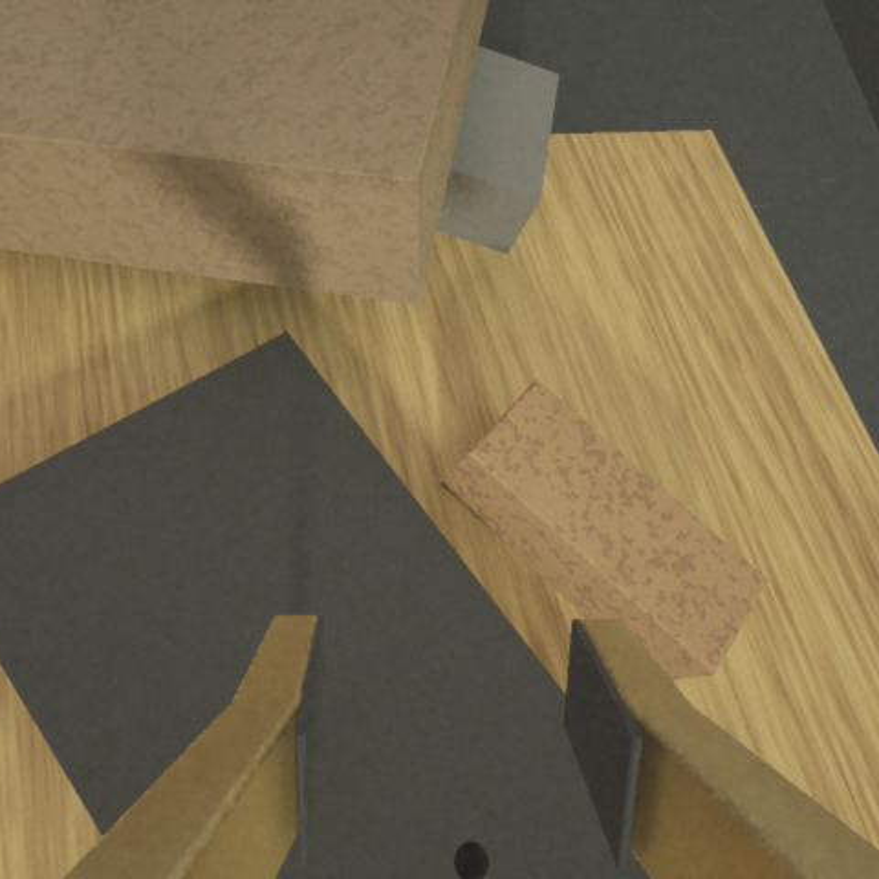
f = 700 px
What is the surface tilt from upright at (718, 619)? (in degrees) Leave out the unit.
90
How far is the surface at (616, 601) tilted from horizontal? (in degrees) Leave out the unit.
89
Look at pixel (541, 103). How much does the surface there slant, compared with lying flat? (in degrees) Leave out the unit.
0
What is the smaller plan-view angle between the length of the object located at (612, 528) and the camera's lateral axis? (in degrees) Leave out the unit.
39
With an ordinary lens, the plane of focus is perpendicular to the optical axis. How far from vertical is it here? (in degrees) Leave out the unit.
61
